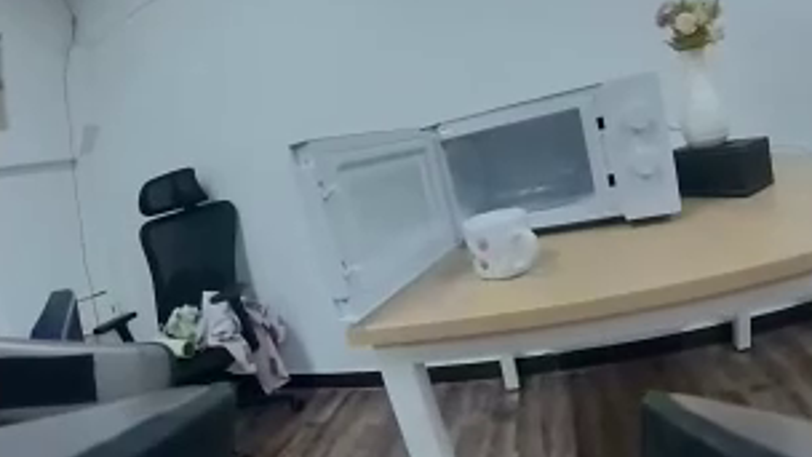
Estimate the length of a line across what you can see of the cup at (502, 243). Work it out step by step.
Actual size ≈ 9.7 cm
Edge pixels: (472, 251), (536, 235)
Size in the image = sqrt((536 - 472)^2 + (251 - 235)^2) = 66 px
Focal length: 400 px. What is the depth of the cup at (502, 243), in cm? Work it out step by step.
Depth = focal length * actual size / size in the image = 400 * 9.7 / 66 = 58.8 cm
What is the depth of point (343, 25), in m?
1.559
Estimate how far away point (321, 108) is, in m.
1.626
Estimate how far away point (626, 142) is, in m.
0.647
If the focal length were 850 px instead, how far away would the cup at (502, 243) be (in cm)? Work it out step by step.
Depth = focal length * actual size / size in the image = 850 * 9.7 / 66 = 124.9 cm
